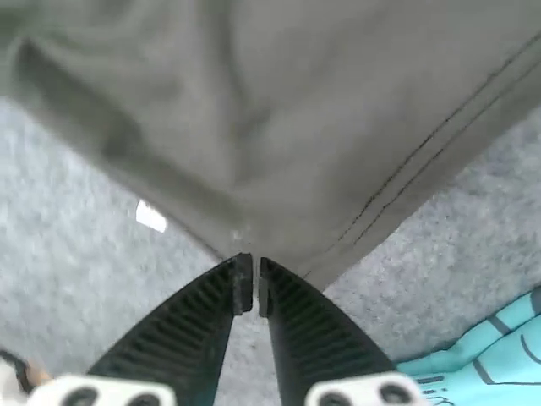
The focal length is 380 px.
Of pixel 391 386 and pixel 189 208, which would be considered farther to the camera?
pixel 189 208

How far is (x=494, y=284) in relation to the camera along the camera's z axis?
18.9 centimetres

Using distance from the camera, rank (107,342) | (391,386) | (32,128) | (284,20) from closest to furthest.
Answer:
(391,386) → (284,20) → (32,128) → (107,342)

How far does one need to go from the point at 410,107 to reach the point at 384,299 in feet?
0.324

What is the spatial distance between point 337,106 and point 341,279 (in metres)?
0.087

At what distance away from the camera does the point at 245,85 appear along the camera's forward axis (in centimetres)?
15.2

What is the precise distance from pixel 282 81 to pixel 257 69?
0.036 feet

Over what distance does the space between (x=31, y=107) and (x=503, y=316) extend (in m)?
0.238

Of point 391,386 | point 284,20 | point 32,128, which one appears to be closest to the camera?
point 391,386

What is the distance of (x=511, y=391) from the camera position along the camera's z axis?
181 millimetres

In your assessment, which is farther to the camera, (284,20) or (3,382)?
(3,382)

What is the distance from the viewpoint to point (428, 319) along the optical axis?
0.662 feet

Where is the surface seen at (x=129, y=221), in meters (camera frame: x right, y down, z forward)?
(-0.072, 0.009, 0.184)

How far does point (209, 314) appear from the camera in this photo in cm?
10.1

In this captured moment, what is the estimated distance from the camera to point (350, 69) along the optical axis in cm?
14.7

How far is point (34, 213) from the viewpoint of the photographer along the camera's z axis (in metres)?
0.185

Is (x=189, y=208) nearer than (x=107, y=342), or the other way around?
(x=189, y=208)

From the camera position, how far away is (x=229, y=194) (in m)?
0.166

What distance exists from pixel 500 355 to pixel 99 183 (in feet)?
0.673

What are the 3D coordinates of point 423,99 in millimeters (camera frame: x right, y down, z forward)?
(57, -41, 151)

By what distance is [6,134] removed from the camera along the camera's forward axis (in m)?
0.167

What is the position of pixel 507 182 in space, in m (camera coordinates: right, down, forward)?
(0.098, -0.009, 0.164)

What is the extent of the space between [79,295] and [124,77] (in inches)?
4.82
